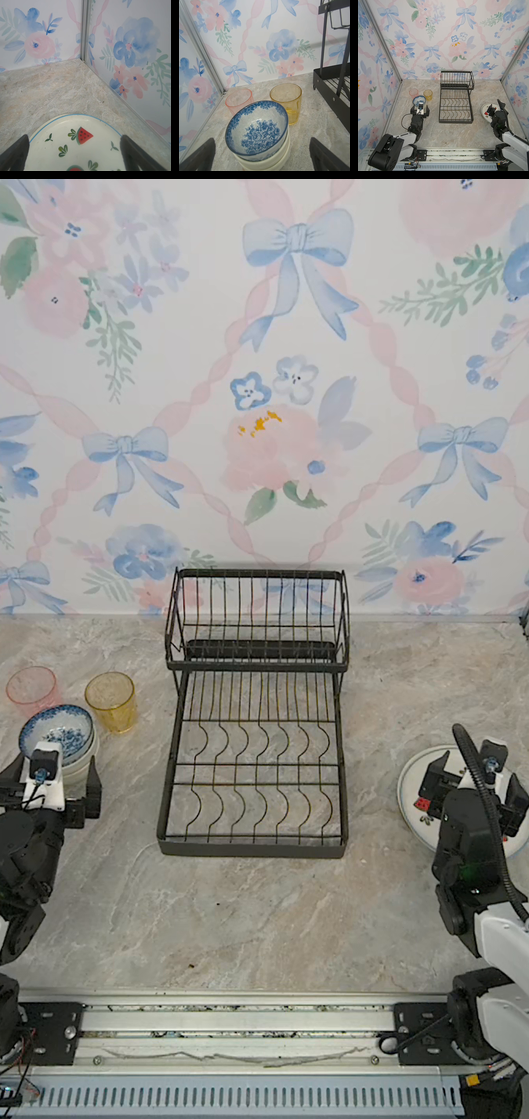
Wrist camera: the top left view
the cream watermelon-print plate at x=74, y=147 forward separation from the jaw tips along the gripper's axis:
6.3 centimetres.
